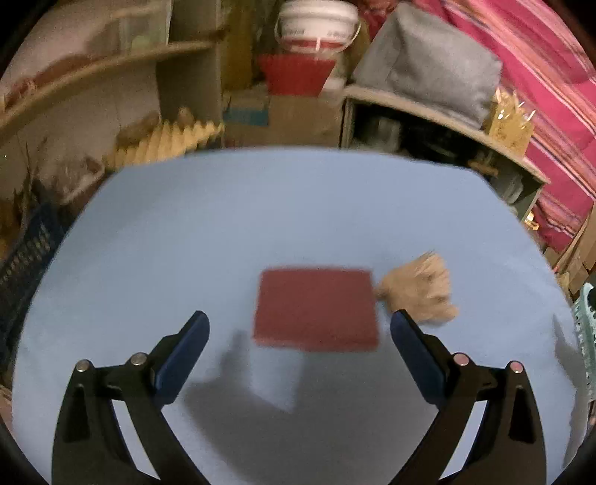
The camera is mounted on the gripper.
**Question:** What distance separates the spot at (187, 151) from the camera? Reply in plain English.
**Answer:** That's 0.476 meters.

**Question:** Find out if the spot at (383, 98) is farther than 0.4 meters from the camera
**Answer:** yes

**Question:** Compare the depth of the spot at (142, 94) and the spot at (346, 271); which is closer to the camera? Reply in plain English.
**Answer:** The spot at (346, 271), I think.

**Question:** Q: distance between the spot at (176, 178) and the spot at (187, 151)? Reply in plain English.
**Answer:** Looks like 0.271 meters.

**Question:** Kindly provide the distance between the spot at (383, 98) and the spot at (142, 94). Reply in plain English.
**Answer:** It comes to 0.751 meters.

**Question:** the depth at the spot at (279, 281)? Reply in plain English.
**Answer:** Around 0.161 meters.

